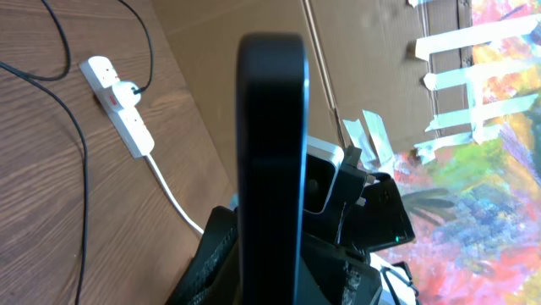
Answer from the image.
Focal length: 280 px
| measured depth of pixel <377, 197> (metres) | 0.24 |
| measured depth of pixel <241, 246> (metres) | 0.06 |
| measured depth of pixel <509, 200> (metres) | 1.01 |
| measured depth of pixel <111, 217> (metres) | 0.48 |
| measured depth of pixel <500, 177> (metres) | 0.98 |
| measured depth of pixel <58, 49> (metres) | 0.47 |
| depth reading for pixel <519, 276> (metres) | 1.15 |
